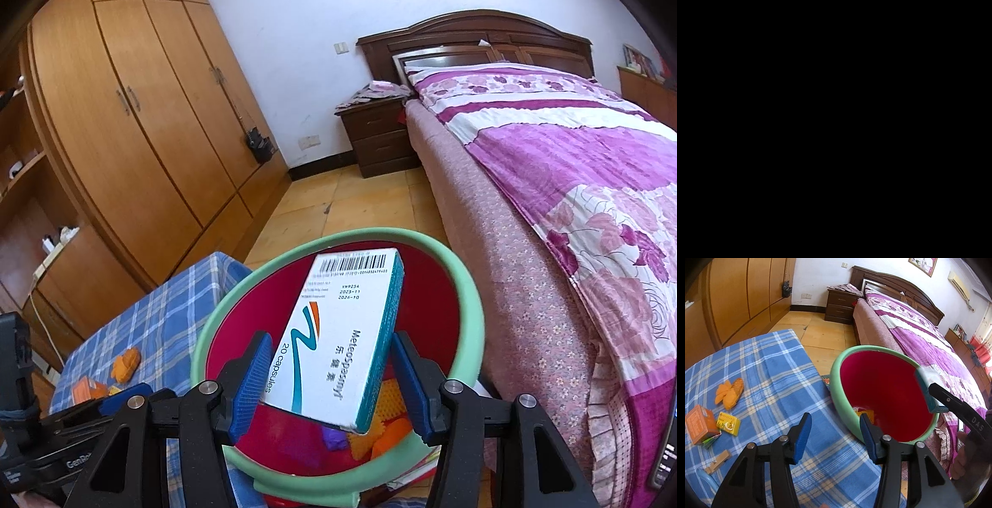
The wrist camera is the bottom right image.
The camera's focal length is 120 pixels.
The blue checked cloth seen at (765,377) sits 0.19 m from the camera.
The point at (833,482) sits 0.12 m from the camera.
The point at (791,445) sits 0.07 m from the camera.
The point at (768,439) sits 0.13 m from the camera.
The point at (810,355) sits 1.08 m from the camera.
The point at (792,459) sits 0.06 m from the camera.
